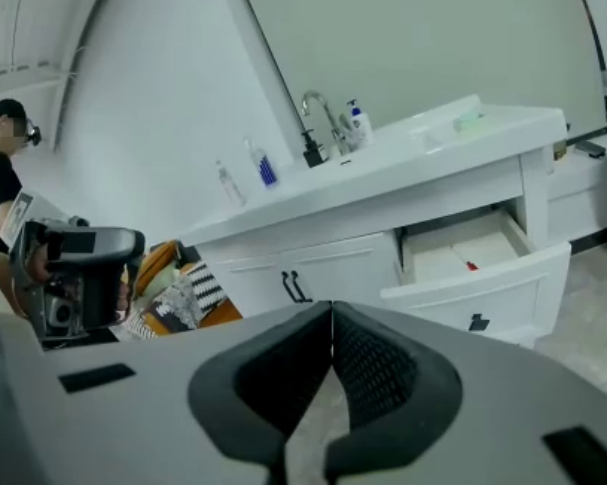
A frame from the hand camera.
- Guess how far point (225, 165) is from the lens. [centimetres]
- 114.1cm
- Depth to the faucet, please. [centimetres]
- 73.3cm
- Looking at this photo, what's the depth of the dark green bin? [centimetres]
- There isn't a dark green bin in this view.
